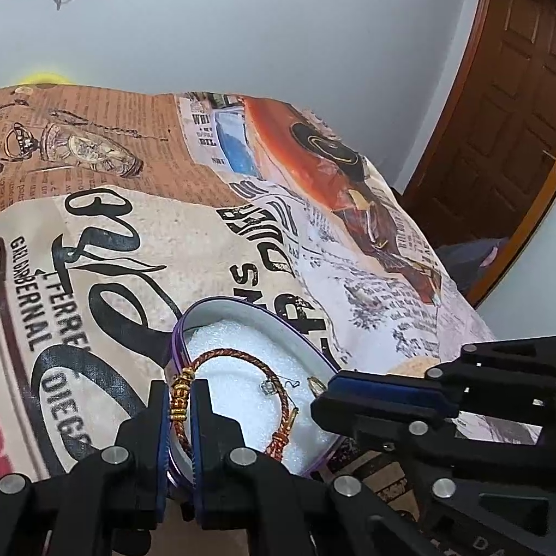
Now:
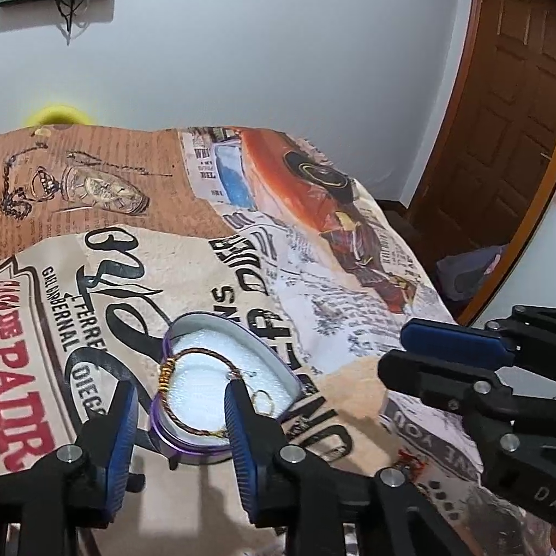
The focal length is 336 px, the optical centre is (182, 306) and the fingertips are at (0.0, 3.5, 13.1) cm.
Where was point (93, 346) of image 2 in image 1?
[70, 344]
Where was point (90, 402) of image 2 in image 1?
[67, 426]
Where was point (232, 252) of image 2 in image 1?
[247, 223]
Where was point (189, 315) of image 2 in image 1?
[207, 301]
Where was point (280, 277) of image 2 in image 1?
[303, 256]
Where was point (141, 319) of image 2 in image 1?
[138, 305]
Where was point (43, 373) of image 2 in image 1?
[1, 383]
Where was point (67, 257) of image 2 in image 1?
[43, 224]
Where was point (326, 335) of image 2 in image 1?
[365, 329]
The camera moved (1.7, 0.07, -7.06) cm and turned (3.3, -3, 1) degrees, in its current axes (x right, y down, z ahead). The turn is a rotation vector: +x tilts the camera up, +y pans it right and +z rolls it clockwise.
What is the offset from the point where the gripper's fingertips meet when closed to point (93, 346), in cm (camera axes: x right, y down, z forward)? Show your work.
Same point in image 1: (70, 344)
Lens distortion: small
Corrected for the turn = (70, 344) rotated by (-3.3, 3, -1) degrees = (89, 365)
Parallax in y = 365 − 346 = 19 px
Pixels from centre = 365 − 306 = 59 px
Depth = (focal length × move down − pixels from centre × move ahead) ÷ parallax = (336 × 0.07 − 59 × (-7.06)) ÷ 19 = (23.52 − (-416.54)) ÷ 19 = 440.06 ÷ 19 = 23.2 cm
Right of the camera ≈ -6.4 cm
Down from the camera ≈ 2.9 cm
Offset = (right, down, depth) − fingertips = (-6.4, 2.9, 23.2) − (0.0, 3.5, 13.1) = (-6.4, -0.6, 10.1) cm
If I closed now, would that point be between the fingertips? no
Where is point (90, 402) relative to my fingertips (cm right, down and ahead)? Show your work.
Same point in image 1: (67, 426)
Lens distortion: noticeable, but triangulation still works here
Corrected for the turn = (67, 426) rotated by (-3.3, 3, -1) degrees = (86, 448)
Parallax in y = 448 − 402 = 46 px
Pixels from centre = 448 − 306 = 142 px
Depth = (focal length × move down − pixels from centre × move ahead) ÷ parallax = (336 × 0.07 − 142 × (-7.06)) ÷ 46 = (23.52 − (-1002.52)) ÷ 46 = 1026.04 ÷ 46 = 22.3 cm
Right of the camera ≈ -6.5 cm
Down from the camera ≈ 6.8 cm
Offset = (right, down, depth) − fingertips = (-6.5, 6.8, 22.3) − (0.0, 3.5, 13.1) = (-6.5, 3.3, 9.2) cm
If I closed now, would that point be between the fingertips? no
